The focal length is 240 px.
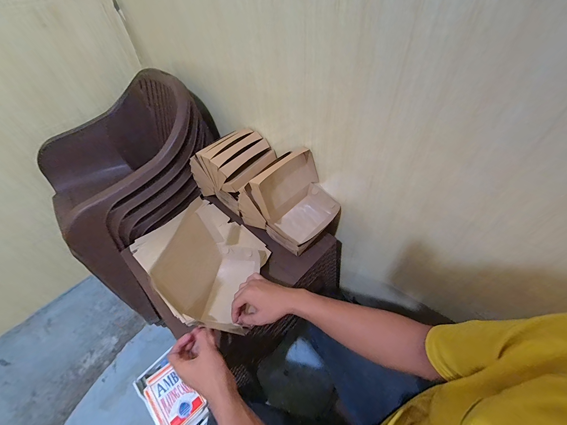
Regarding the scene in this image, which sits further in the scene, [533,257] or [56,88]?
[56,88]

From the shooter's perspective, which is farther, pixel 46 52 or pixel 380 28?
pixel 46 52

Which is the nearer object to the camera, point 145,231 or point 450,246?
point 450,246

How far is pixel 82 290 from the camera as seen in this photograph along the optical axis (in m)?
1.313

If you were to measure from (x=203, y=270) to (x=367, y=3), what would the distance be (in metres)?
0.572

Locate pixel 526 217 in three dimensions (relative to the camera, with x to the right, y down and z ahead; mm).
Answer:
(384, 7, 380)

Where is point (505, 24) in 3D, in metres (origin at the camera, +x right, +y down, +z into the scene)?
(0.255, -0.216, 0.275)

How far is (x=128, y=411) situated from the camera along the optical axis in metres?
0.912

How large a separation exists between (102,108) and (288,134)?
3.147ft

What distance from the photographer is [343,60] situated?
0.431m

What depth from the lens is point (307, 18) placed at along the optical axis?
1.426 ft

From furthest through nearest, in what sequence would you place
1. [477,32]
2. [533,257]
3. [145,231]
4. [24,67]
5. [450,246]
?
[24,67] → [145,231] → [450,246] → [533,257] → [477,32]

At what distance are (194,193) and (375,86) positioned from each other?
2.109ft

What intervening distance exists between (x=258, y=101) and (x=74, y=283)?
4.700 feet

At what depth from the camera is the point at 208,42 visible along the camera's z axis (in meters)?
0.671

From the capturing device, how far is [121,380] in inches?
39.10

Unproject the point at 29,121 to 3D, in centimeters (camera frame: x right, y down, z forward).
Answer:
(-99.2, -35.4, 93.2)

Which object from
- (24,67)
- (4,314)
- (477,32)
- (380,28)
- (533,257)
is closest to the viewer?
(477,32)

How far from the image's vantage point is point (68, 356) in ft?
3.558

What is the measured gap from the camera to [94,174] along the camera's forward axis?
1.019 meters

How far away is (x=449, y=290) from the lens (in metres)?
0.580

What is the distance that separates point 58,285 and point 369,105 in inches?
66.57

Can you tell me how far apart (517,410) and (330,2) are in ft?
1.828
